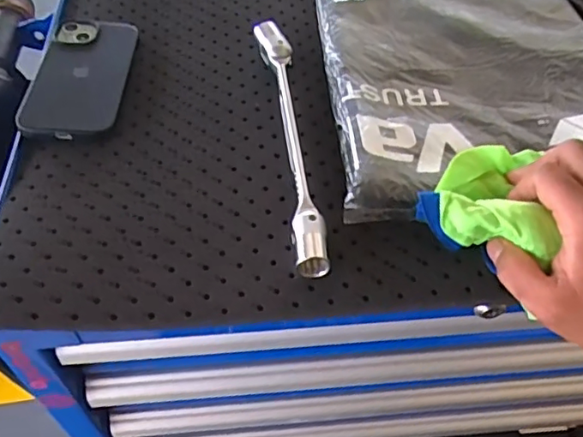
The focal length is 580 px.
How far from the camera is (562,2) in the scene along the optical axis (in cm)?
55.1

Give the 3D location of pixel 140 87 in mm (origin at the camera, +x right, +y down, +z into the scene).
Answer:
(-131, -113, 497)

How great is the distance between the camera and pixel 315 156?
0.450 meters

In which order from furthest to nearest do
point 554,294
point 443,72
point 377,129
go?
point 443,72 → point 377,129 → point 554,294

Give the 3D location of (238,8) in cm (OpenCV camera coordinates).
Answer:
(-5.3, -21.2, 58.2)

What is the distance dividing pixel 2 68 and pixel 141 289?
0.341 meters

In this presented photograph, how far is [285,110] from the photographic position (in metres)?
0.461

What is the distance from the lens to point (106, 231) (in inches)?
15.56

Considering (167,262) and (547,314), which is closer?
(547,314)

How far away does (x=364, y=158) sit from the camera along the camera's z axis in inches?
16.55

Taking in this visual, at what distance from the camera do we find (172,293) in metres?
0.368

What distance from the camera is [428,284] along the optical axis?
0.375 meters

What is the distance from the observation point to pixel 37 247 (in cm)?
38.0

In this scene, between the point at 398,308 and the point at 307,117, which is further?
the point at 307,117

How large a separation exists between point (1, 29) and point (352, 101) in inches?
15.65

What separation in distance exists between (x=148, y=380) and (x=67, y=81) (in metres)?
0.261

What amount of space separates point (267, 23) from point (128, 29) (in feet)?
0.430

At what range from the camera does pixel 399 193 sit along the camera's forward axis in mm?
404

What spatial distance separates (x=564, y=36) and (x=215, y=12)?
1.075 ft

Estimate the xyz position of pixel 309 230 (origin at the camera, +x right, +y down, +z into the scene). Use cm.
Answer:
(1.2, 0.8, 38.0)

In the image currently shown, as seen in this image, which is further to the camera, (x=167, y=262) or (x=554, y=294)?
(x=167, y=262)

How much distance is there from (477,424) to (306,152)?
36.9 cm

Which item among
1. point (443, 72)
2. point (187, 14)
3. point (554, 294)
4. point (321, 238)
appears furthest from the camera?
point (187, 14)
